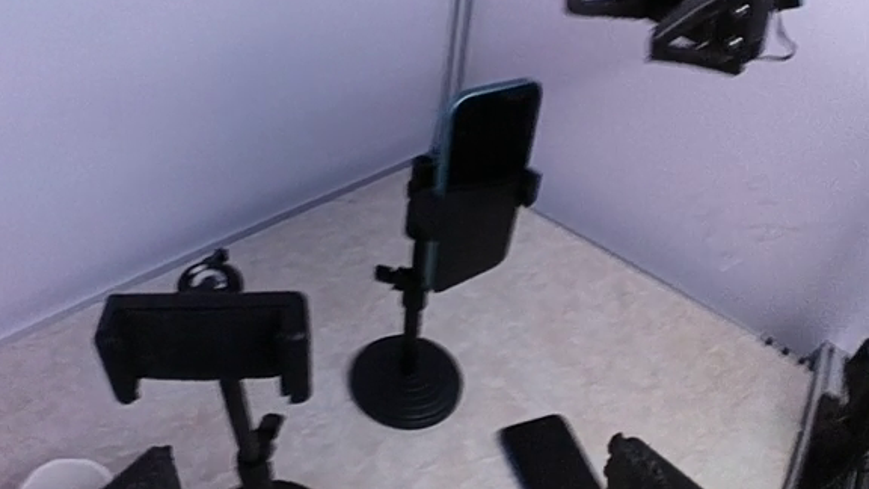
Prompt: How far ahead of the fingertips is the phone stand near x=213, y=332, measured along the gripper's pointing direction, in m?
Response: 0.074

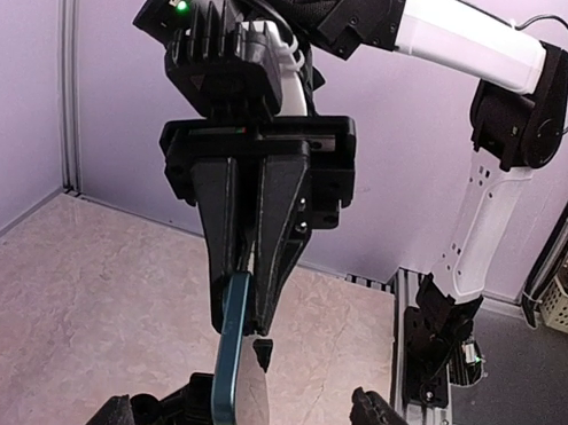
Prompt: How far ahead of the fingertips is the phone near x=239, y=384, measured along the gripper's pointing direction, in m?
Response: 0.034

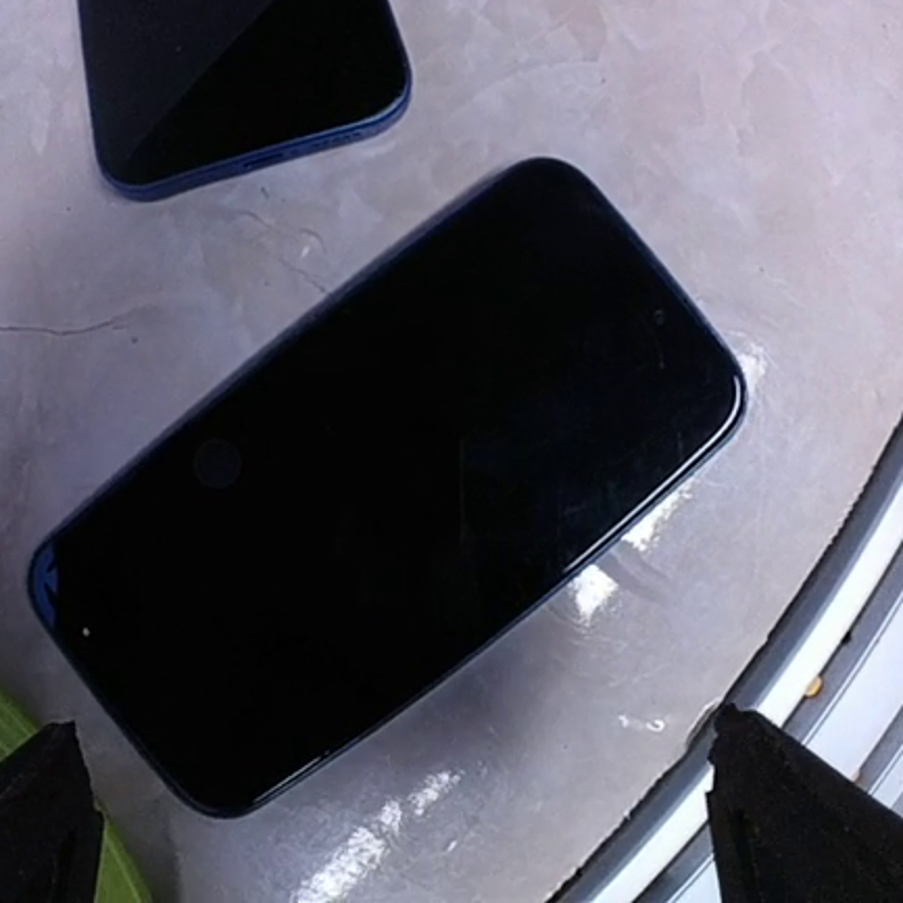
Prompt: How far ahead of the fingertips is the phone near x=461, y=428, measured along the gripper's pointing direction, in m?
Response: 0.062

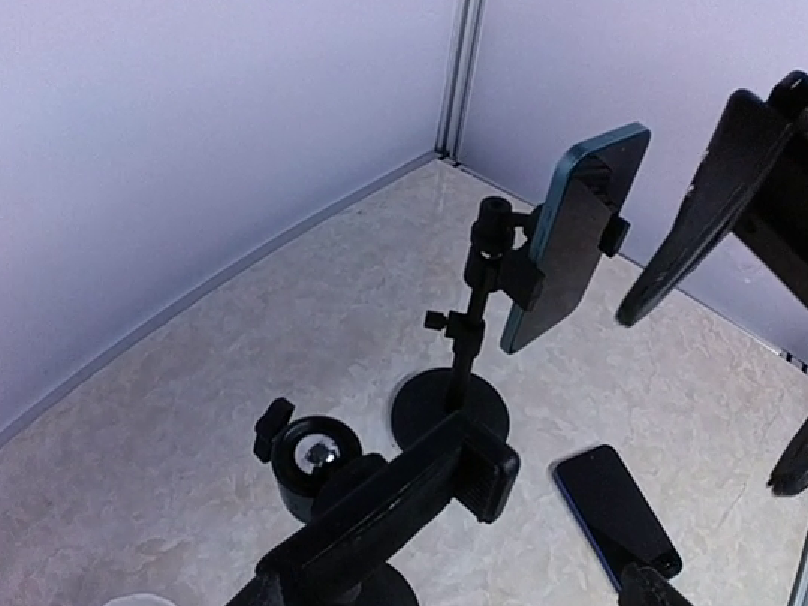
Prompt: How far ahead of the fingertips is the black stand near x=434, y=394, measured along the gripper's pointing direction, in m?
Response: 0.366

